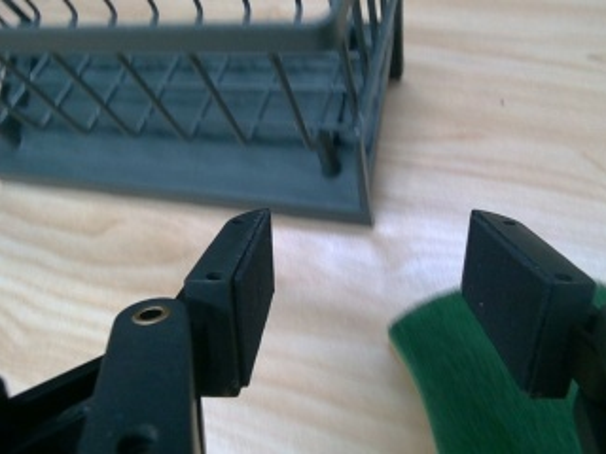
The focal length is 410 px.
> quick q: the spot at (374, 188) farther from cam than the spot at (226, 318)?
yes
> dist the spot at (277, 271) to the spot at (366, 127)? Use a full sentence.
Measured in 3D, the distance from the spot at (277, 271) to the spot at (366, 127) is 7.6 cm.
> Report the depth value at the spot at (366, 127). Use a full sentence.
The spot at (366, 127) is at a depth of 15.4 cm.
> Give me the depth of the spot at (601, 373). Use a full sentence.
From the lens, the spot at (601, 373) is about 6.2 cm away.
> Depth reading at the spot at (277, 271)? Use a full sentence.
Measured from the camera, the spot at (277, 271) is 18.8 cm away.
